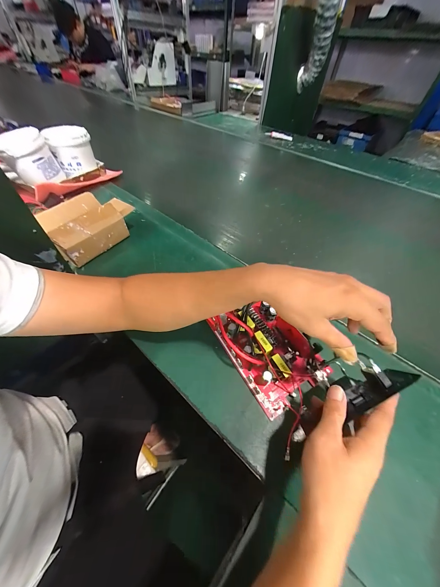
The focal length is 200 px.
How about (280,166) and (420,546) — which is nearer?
(420,546)

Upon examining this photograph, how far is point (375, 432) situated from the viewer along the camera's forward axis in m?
0.204

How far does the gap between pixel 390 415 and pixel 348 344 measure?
87 millimetres

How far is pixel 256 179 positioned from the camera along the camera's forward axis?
1.238 metres

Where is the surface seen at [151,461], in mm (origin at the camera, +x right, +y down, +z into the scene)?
(-160, 394, 477)

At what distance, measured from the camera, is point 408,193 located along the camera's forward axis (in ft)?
2.719

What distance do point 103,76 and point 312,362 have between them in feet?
8.354

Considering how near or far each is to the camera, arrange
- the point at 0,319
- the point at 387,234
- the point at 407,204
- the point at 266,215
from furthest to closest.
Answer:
1. the point at 266,215
2. the point at 387,234
3. the point at 407,204
4. the point at 0,319

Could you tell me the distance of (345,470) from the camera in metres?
0.185

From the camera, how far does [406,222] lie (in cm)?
88.7

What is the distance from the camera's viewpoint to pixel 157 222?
56.2 centimetres

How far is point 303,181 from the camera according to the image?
1095 mm

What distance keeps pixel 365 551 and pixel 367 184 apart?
113.1 cm

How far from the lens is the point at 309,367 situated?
12.48 inches

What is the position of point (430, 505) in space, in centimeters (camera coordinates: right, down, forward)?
(24.3, 24.5, 23.5)

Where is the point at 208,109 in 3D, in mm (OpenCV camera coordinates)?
(-75, -1168, 1292)

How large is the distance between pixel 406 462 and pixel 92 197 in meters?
0.739

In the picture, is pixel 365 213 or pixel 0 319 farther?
pixel 365 213

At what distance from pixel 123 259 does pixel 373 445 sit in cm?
51.4

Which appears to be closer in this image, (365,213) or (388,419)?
(388,419)

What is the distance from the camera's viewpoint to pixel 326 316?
0.648 ft

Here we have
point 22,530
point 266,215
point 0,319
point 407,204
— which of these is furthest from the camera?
point 266,215

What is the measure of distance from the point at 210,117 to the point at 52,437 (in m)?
1.724
